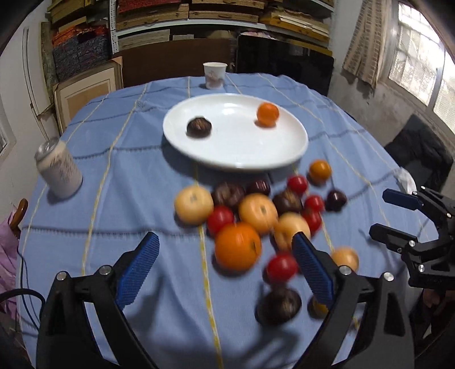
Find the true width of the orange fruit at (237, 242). 4.2cm
